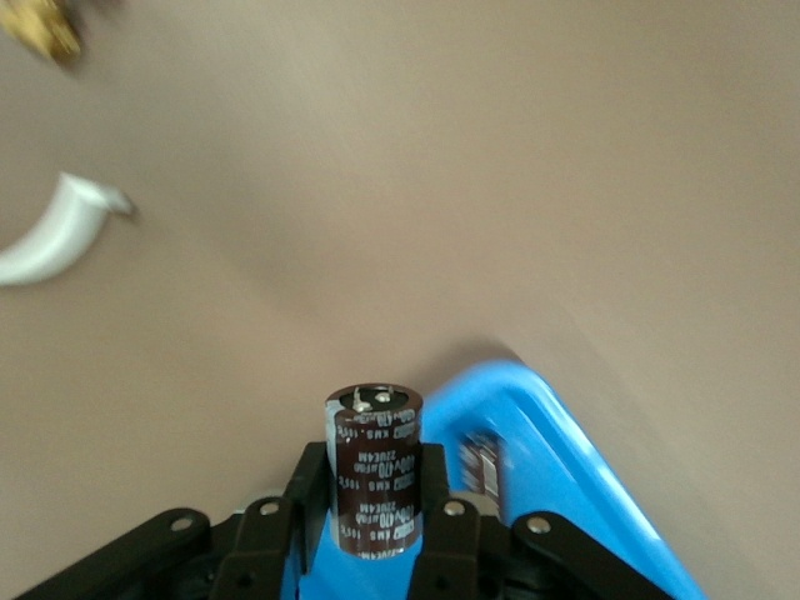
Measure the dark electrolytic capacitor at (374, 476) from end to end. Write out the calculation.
Physical size ≈ 5.1 cm
Edge pixels: (374, 384), (374, 558)
Apparent size = 558 - 384 = 174 px
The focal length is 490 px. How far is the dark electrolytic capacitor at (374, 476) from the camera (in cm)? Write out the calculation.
Depth = focal length * physical size / apparent size = 490 * 5.1 / 174 = 14.4 cm
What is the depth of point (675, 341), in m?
0.33
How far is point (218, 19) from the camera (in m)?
0.32
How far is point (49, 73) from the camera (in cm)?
32.6
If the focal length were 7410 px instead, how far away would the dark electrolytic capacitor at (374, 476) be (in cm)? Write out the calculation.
Depth = focal length * physical size / apparent size = 7410 * 5.1 / 174 = 217.2 cm
